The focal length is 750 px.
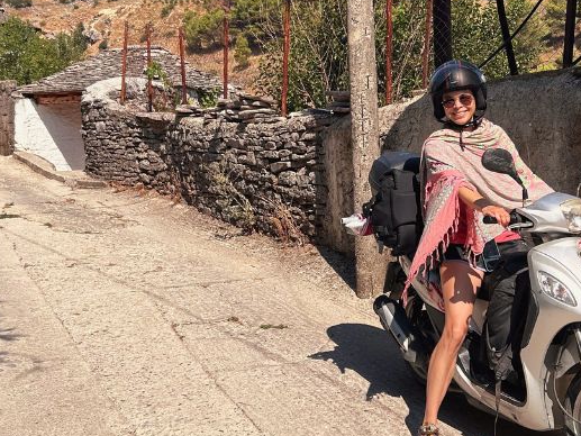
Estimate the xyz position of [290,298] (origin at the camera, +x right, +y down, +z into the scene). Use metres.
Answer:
(0.01, 0.72, 6.97)

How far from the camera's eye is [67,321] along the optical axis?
606cm

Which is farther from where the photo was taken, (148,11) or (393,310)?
(148,11)

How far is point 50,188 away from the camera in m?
16.6

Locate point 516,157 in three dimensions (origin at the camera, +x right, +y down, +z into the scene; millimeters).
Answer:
(1120, -295, 3628)

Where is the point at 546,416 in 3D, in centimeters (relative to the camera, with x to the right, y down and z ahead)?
(112, 87, 327)

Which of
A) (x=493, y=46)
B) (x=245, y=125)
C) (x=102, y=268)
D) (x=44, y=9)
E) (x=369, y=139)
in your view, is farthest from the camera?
(x=44, y=9)

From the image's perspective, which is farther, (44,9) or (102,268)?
(44,9)

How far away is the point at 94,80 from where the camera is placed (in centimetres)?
2192

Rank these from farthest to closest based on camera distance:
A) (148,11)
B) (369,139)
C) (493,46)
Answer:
(148,11)
(493,46)
(369,139)

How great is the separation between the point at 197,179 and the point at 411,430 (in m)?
8.67

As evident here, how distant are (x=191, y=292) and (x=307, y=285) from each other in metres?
1.12

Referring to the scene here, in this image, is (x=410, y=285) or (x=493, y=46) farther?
(x=493, y=46)

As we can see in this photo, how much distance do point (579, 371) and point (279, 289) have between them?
4336 millimetres

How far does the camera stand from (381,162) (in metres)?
4.10

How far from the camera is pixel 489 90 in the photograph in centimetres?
578

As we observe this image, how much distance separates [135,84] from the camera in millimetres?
19691

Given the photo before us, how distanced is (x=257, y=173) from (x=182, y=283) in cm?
284

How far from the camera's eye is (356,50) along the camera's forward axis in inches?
259

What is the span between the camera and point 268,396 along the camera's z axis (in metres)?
4.41

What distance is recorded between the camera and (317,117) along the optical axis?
8.53 meters

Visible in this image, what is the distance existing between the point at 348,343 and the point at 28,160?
16815mm

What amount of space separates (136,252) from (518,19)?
12659 millimetres
